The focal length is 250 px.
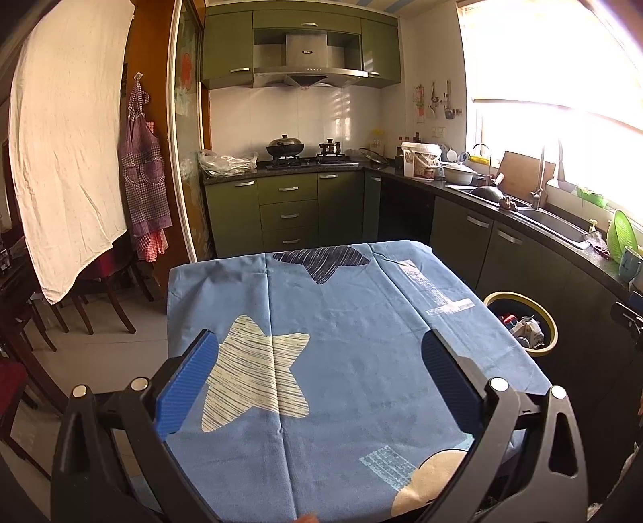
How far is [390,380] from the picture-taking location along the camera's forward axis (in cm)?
30.6

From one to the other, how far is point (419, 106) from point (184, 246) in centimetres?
215.7

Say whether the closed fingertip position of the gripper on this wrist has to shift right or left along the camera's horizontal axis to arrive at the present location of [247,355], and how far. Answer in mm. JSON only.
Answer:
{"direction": "left", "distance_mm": 111}

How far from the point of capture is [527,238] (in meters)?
0.658

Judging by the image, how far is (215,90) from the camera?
1.734 m

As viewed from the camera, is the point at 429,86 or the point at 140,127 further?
the point at 429,86

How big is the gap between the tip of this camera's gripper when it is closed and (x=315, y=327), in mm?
288

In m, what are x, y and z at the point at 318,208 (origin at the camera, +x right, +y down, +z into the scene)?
(-0.002, -0.447, 1.984)

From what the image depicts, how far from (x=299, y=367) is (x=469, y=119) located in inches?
74.88

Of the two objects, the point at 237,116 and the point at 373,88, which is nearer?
the point at 237,116

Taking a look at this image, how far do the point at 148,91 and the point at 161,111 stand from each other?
0.184 m

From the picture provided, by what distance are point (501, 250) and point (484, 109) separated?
1.237m

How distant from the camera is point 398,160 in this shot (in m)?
1.922

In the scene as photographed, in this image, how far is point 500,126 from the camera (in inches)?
45.23

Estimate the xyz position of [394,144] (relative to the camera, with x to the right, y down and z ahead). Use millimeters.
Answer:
(735, -1158, 2126)

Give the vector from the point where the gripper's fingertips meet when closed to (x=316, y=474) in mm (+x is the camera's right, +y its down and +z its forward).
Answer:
(-3, 190, 63)

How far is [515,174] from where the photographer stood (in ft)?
3.424

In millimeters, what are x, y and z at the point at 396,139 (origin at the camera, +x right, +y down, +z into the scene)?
(746, -1201, 2091)

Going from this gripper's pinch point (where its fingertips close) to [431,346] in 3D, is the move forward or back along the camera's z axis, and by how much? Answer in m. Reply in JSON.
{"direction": "back", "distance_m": 0.031}

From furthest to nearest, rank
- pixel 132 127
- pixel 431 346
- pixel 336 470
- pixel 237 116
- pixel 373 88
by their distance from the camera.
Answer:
1. pixel 373 88
2. pixel 237 116
3. pixel 132 127
4. pixel 336 470
5. pixel 431 346

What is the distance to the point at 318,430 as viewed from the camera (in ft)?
0.804

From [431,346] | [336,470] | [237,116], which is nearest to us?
[431,346]

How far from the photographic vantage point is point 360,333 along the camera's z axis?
15.44 inches

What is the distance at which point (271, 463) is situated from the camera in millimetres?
204

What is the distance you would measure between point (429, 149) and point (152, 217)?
62.56 inches

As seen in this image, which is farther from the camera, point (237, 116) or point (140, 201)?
point (237, 116)

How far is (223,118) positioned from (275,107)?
1.632ft
